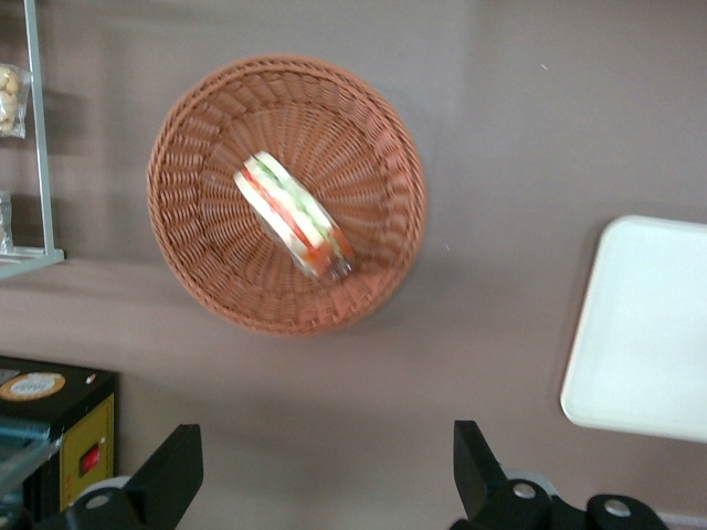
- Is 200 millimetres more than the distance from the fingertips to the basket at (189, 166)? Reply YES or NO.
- NO
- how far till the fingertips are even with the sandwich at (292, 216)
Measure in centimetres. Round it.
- About 26 centimetres, forward only.
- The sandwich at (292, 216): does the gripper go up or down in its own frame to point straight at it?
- Shift up.
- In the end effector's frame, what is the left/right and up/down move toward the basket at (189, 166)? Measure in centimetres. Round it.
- Move 17 centimetres left and 12 centimetres up.
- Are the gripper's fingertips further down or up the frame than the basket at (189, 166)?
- In the frame, the gripper's fingertips appear further down.
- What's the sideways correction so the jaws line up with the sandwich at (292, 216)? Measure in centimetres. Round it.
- Roughly 5 centimetres left.
